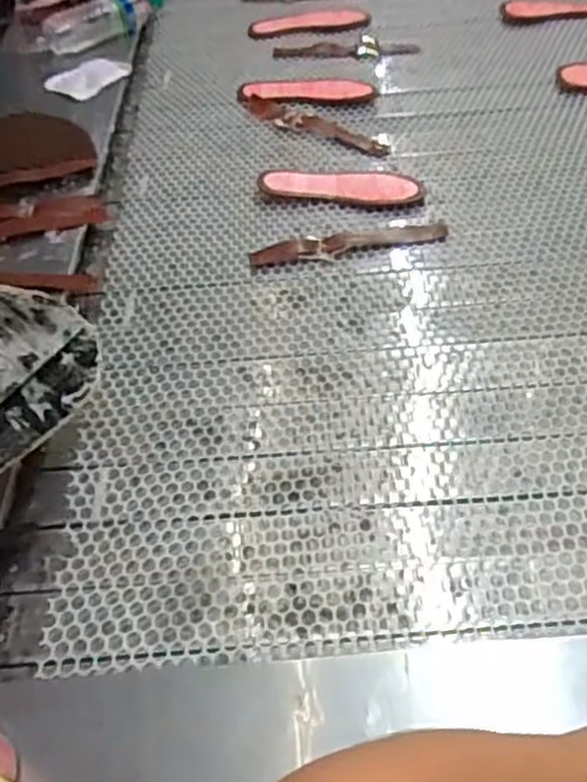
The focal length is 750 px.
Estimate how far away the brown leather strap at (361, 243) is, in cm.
94.9
